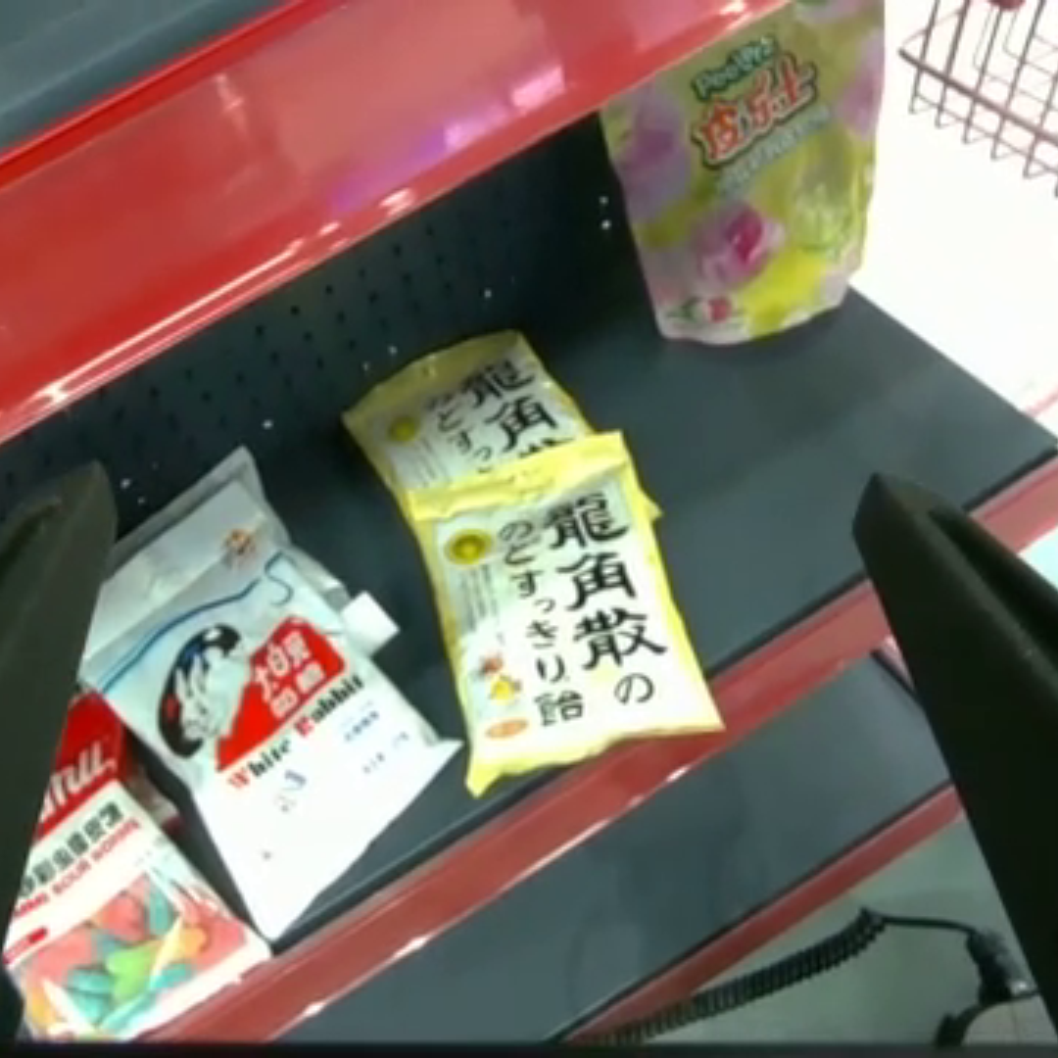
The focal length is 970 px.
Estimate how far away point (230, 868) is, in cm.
50.1
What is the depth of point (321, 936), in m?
0.49
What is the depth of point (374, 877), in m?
0.50
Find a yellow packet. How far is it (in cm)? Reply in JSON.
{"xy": [580, 680], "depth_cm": 50.3}
